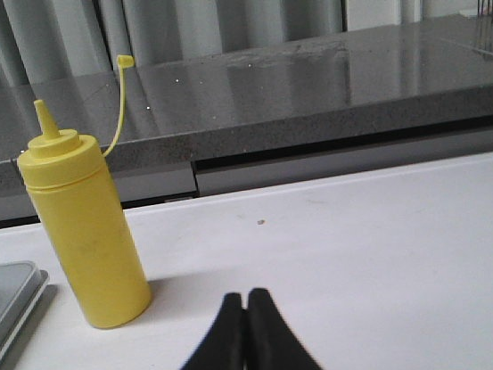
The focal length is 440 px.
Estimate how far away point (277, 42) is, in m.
1.107
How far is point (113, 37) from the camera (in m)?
1.076
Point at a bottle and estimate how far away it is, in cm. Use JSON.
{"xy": [71, 189], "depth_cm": 32.1}
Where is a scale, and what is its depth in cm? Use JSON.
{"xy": [2, 293], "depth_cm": 40.8}
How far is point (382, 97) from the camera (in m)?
0.559
